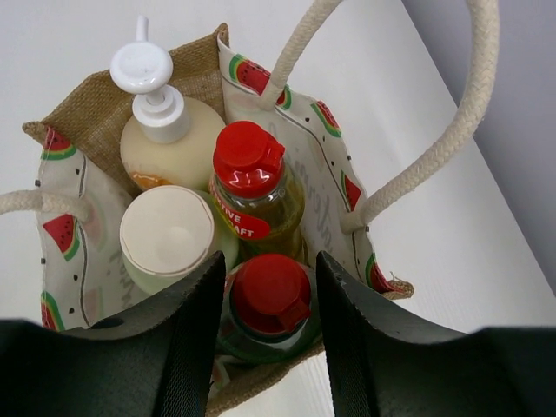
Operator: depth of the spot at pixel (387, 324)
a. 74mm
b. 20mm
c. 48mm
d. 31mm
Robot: a
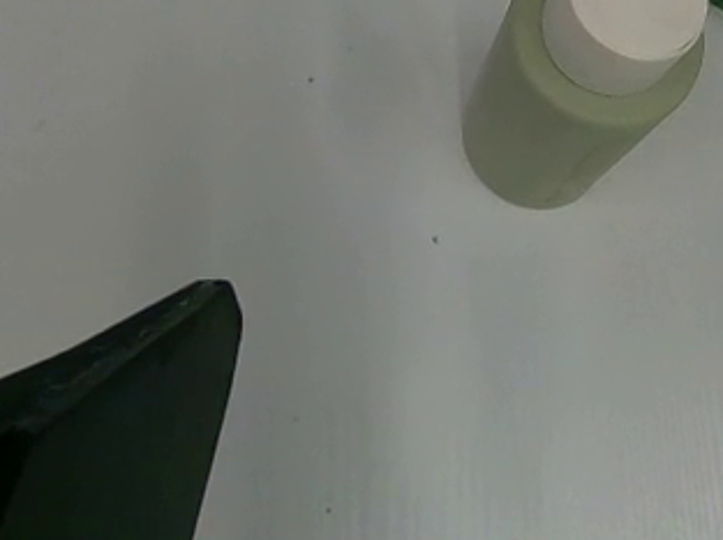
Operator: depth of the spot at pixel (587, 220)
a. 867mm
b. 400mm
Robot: b
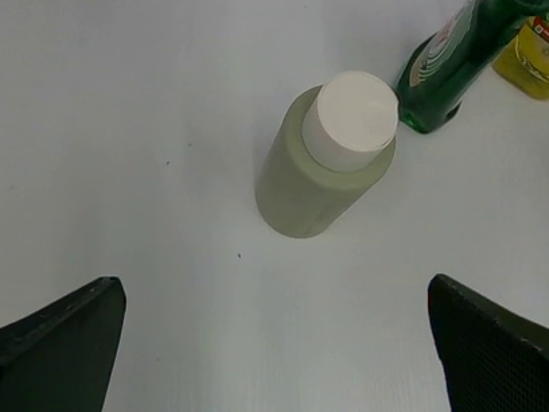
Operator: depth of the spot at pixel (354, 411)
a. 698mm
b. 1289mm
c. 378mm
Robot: c
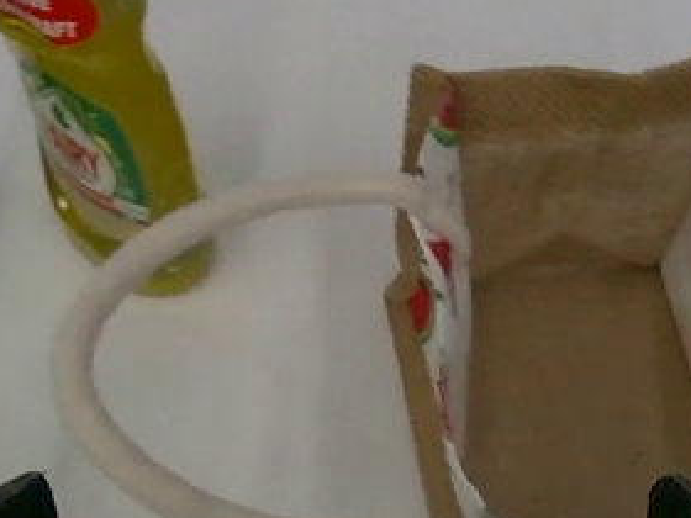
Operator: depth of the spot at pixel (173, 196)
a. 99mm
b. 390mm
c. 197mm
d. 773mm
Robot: b
